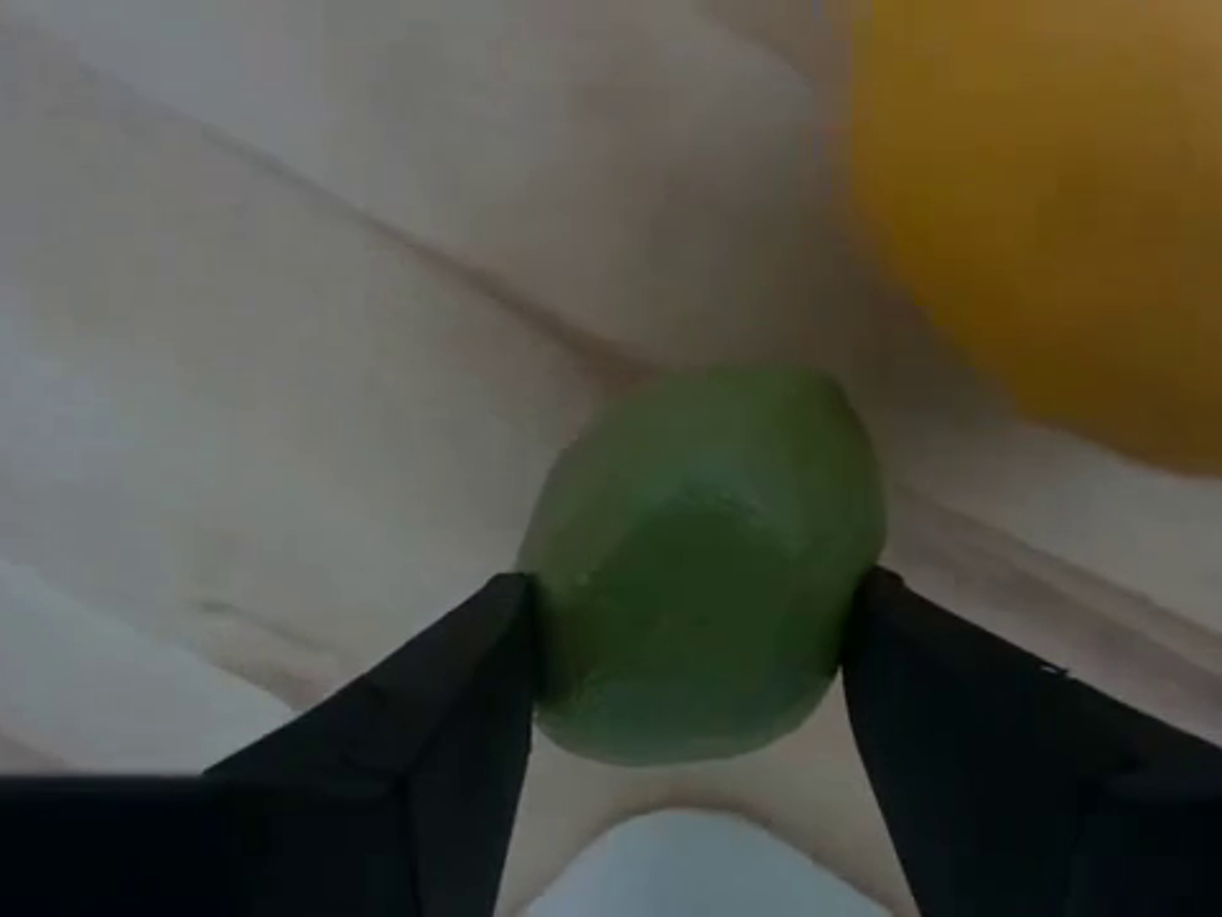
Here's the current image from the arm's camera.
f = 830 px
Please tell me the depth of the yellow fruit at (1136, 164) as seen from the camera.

About 0.074 m.

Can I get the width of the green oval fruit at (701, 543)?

About 0.040 m, judging by the image.

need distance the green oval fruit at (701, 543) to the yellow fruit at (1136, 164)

Somewhere around 0.055 m.

